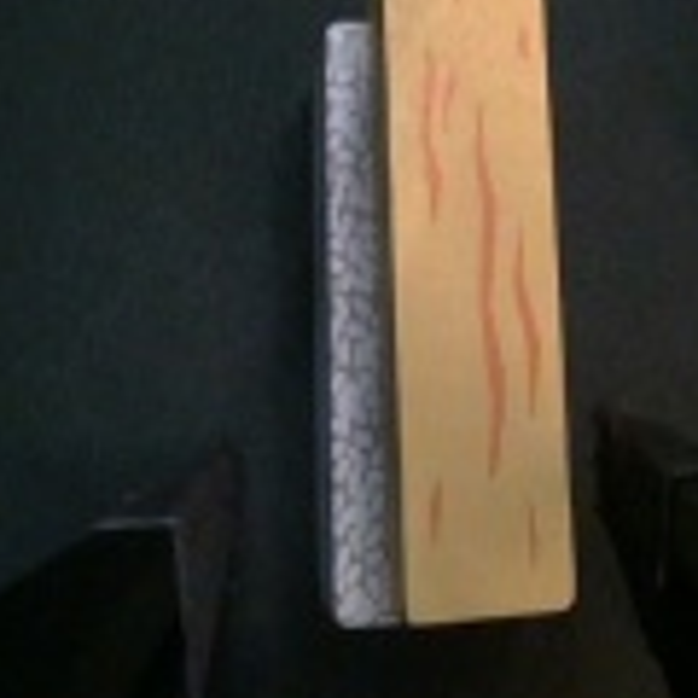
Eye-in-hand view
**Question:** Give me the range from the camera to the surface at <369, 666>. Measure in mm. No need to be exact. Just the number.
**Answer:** 158

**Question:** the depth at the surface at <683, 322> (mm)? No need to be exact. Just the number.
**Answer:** 171

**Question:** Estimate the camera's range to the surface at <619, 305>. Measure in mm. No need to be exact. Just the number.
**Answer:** 170

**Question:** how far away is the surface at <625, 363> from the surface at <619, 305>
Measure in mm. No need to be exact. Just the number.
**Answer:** 8

